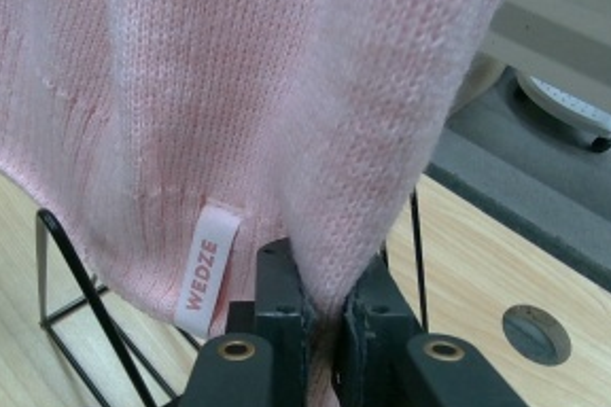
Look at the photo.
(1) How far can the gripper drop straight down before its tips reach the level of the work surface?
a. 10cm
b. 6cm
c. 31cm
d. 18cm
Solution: d
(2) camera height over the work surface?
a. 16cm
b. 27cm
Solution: b
